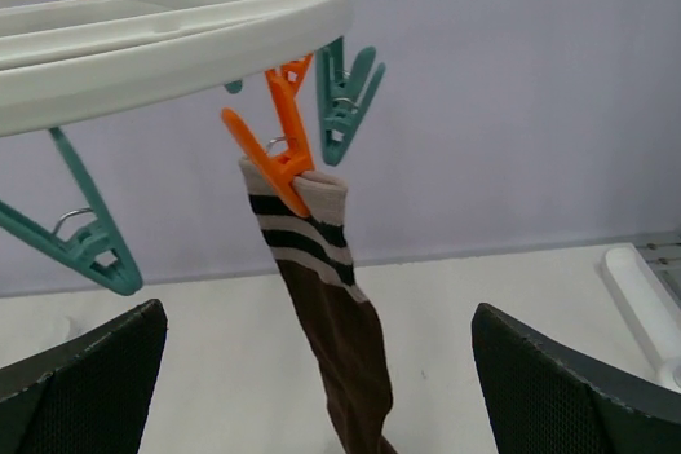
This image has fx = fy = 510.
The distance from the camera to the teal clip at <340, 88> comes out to 0.237 m.
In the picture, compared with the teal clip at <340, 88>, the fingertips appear lower.
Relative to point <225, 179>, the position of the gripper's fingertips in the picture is lower.
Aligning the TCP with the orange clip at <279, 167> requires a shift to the left.
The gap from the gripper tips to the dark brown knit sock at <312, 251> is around 0.084 m.
